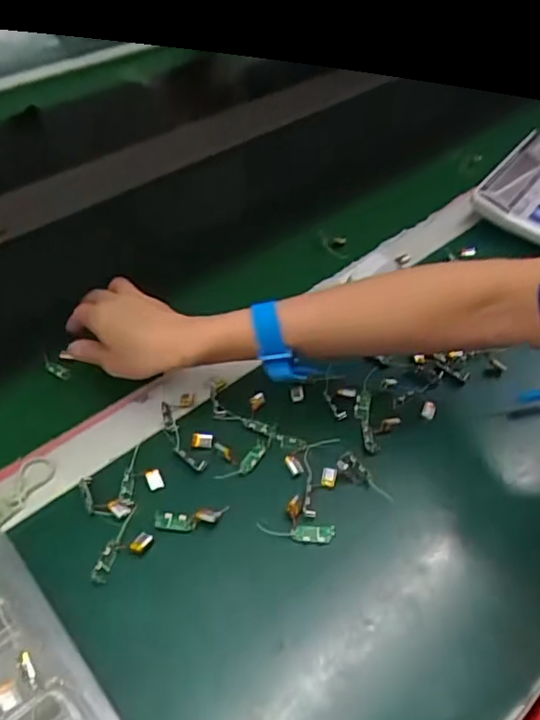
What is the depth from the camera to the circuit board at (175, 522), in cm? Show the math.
Edges: (154, 520), (196, 524)
Actual span parallel to the image plane ≈ 3.0 cm
Span in the image = √((196 - 154)² + (524 - 520)²) = 42 px
Focal length ≈ 580 px
Distance from the camera = focal length × actual span / span in the image = 580 × 3.0 / 42 = 41.4 cm
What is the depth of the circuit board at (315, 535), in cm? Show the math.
Edges: (290, 534), (335, 535)
Actual span parallel to the image plane ≈ 3.1 cm
Span in the image = √((335 - 290)² + (535 - 534)²) = 45 px
Distance from the camera = focal length × actual span / span in the image = 580 × 3.1 / 45 = 40.0 cm
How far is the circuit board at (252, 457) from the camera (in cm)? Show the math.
Edges: (264, 444), (240, 474)
Actual span parallel to the image plane ≈ 3.0 cm
Span in the image = √((264 - 240)² + (474 - 444)²) = 38 px
Distance from the camera = focal length × actual span / span in the image = 580 × 3.0 / 38 = 45.8 cm
